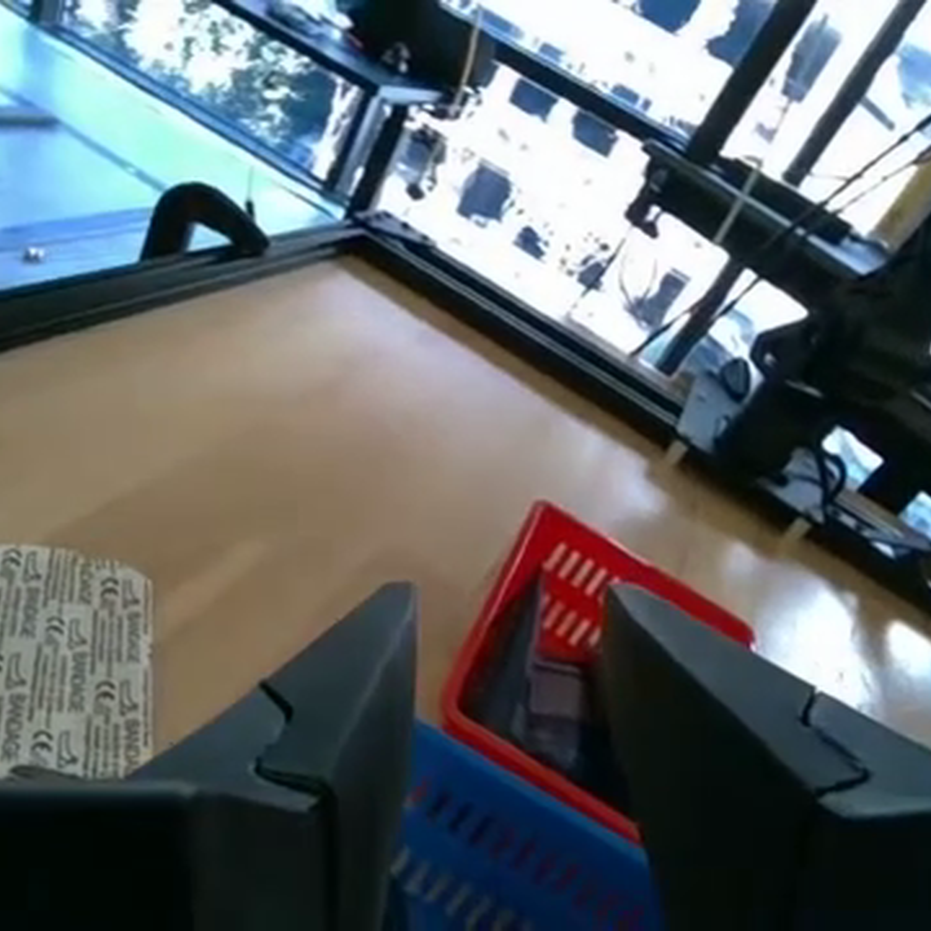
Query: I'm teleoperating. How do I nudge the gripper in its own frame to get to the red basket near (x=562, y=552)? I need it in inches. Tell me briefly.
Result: It's 1.9 inches right, 4.2 inches down and 9.6 inches forward.
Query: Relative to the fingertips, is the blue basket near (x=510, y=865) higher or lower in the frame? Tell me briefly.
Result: The blue basket near (x=510, y=865) is lower in the frame.
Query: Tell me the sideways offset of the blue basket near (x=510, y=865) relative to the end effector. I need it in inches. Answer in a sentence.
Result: The lateral offset of the blue basket near (x=510, y=865) from the gripper fingertips is 0.5 inches right.
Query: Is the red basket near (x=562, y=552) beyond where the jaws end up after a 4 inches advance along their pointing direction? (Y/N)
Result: Y
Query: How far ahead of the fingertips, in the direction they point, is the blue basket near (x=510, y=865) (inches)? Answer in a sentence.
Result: In the pointing direction, the distance still to close between the jaws and the blue basket near (x=510, y=865) is 3.6 inches.
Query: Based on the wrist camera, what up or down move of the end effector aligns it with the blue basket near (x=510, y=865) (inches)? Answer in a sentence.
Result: Aligning the fingers with the blue basket near (x=510, y=865), as seen in the wrist camera, takes a vertical move of 5.2 inches down.
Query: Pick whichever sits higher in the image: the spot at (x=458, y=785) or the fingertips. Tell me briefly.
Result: The fingertips are higher in the image.
